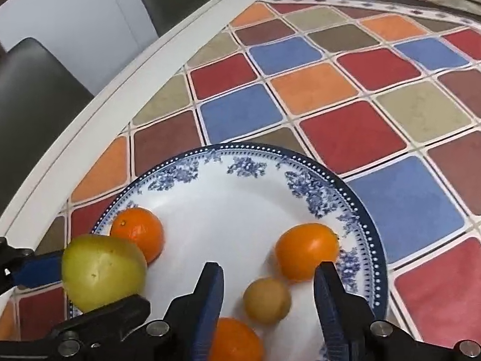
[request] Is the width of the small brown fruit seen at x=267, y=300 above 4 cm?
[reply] no
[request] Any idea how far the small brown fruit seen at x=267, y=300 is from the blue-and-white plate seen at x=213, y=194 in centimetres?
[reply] 9.6 cm
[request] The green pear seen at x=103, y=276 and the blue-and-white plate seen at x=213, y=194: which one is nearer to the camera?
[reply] the green pear
